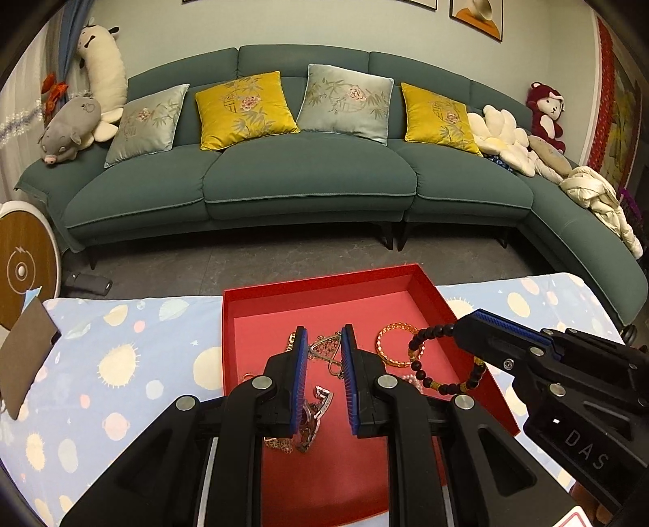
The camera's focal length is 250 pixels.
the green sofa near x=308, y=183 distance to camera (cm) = 72.3
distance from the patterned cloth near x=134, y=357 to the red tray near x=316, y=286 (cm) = 24.4
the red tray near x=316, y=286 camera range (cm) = 28.5
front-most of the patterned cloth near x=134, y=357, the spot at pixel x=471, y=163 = patterned cloth near x=134, y=357
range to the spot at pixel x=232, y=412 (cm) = 6.3
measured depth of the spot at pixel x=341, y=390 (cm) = 23.2
